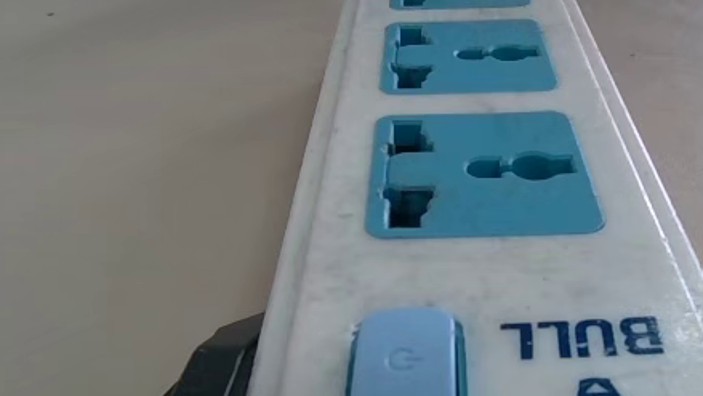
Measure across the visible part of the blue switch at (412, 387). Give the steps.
True size ≈ 1.2 cm
Opposite edges: (349, 387), (461, 387)
Size in the image = 461 - 349 = 112 px
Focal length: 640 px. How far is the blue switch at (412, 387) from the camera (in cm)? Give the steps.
Depth = focal length × true size / size in the image = 640 × 1.2 / 112 = 6.9 cm
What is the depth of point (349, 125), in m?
0.110
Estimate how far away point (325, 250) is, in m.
0.086
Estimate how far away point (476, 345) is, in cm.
7.2
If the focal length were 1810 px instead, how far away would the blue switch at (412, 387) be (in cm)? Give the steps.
Depth = focal length × true size / size in the image = 1810 × 1.2 / 112 = 19.4 cm
